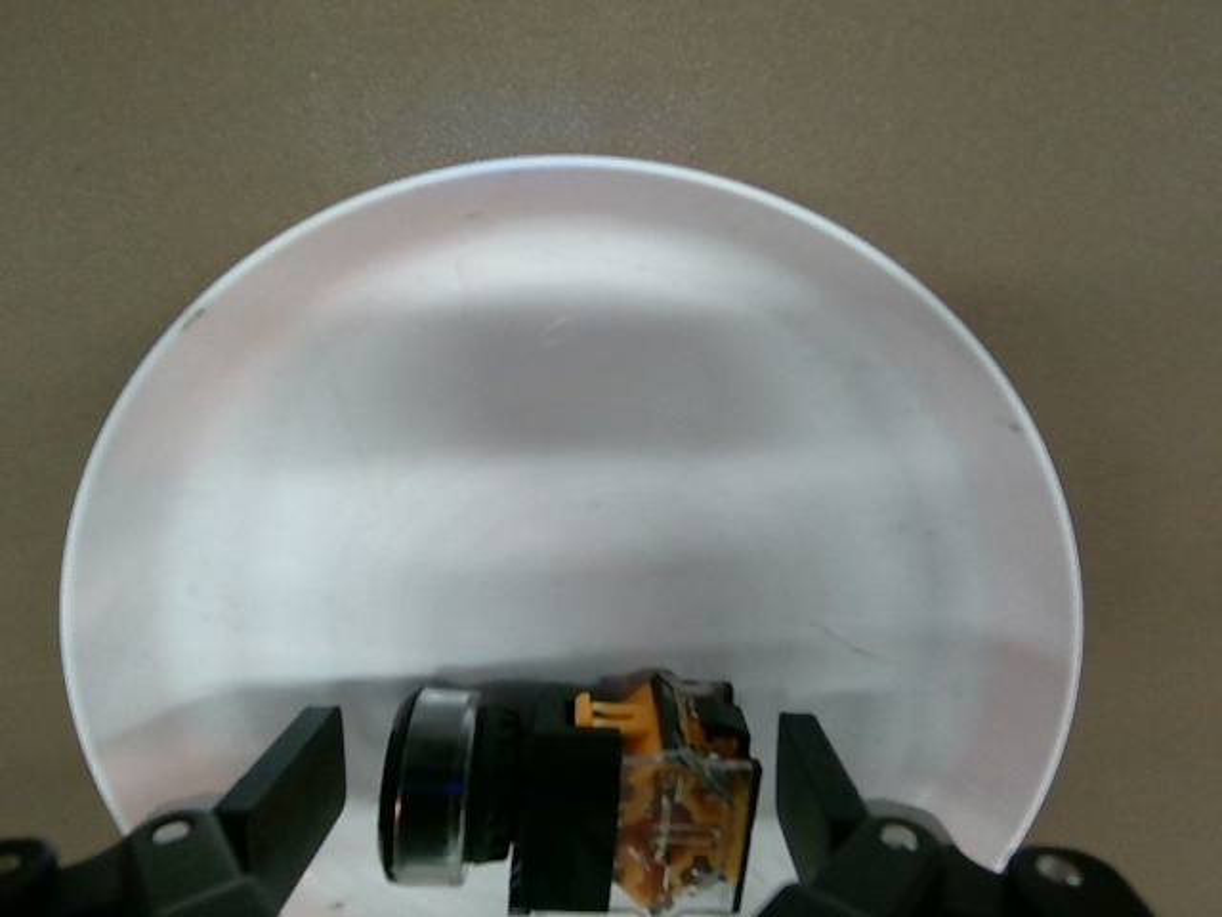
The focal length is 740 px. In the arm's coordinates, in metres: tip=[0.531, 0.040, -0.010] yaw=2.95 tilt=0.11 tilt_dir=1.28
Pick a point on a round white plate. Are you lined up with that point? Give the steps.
Round white plate: pixel (554, 415)
Where the gripper would land: (567, 730)
Offset right in the picture ≈ 0.000 m
Offset up in the picture ≈ 0.072 m
Picture right, in the arm's axes = (cos(yaw), sin(yaw)) = (cos(2.95), sin(2.95)) = (-0.982, 0.190)
Picture up, in the arm's axes = (-sin(yaw), cos(yaw)) = (-0.190, -0.982)
Move = offset right × picture right + offset up × picture up = 0.000 × (-0.982, 0.190) + 0.072 × (-0.190, -0.982) = (-0.014, -0.071) m
Target = tip + move = (0.531, 0.040) + (-0.014, -0.071) = (0.517, -0.031) m
Distance to move = √((-0.014)² + (-0.071)²) = 0.072 m
Lined up (within 0.02 m)? 0.072 ≥ 0.02, so no
